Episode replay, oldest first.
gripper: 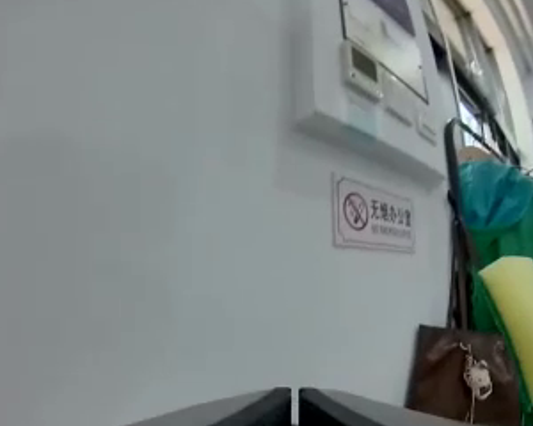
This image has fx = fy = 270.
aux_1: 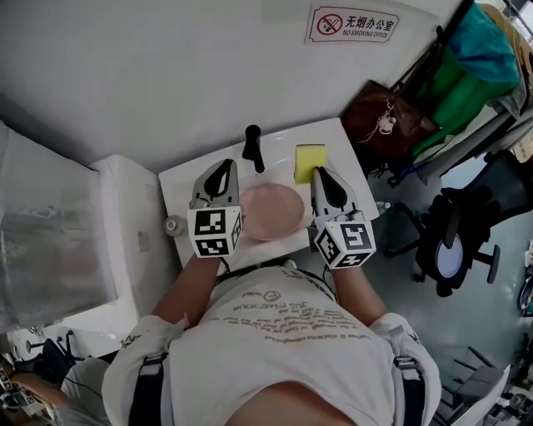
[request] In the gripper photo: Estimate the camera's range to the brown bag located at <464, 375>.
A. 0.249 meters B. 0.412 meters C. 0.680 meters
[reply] B
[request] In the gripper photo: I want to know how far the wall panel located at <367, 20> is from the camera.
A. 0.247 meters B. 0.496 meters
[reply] B
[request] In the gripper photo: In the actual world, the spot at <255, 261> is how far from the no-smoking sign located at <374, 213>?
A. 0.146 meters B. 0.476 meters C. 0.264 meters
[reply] C
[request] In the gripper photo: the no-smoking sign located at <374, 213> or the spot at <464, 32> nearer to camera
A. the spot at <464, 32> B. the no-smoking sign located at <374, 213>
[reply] B
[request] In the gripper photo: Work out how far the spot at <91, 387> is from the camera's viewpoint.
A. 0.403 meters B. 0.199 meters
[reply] B
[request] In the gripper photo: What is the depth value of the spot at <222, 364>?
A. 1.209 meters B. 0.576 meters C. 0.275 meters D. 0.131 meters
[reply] C
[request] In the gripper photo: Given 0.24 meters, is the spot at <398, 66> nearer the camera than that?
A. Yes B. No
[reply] B
